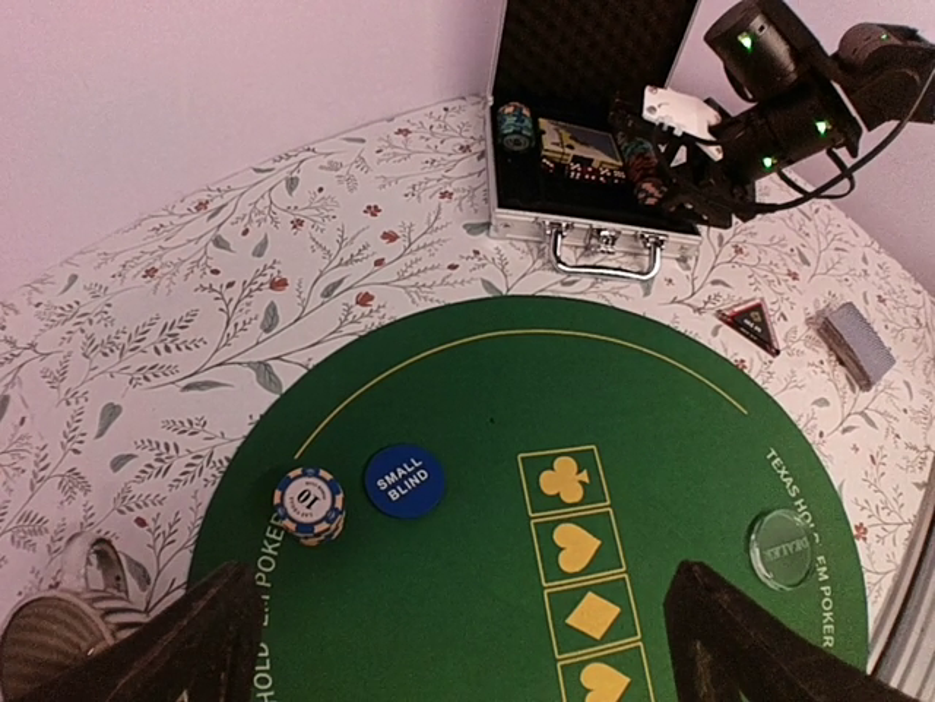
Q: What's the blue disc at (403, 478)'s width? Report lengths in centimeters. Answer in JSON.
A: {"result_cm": 5}
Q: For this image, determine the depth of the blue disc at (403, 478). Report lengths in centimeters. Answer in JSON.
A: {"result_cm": 30}
